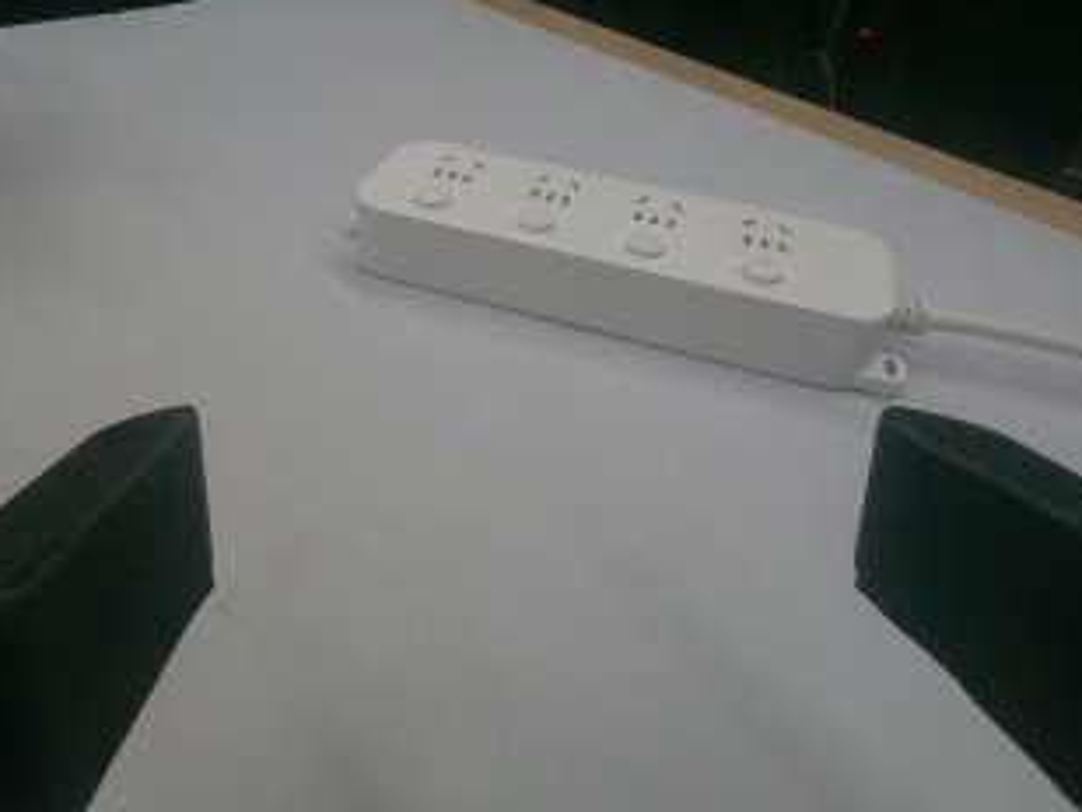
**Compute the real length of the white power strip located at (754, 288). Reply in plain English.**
191 mm or so.

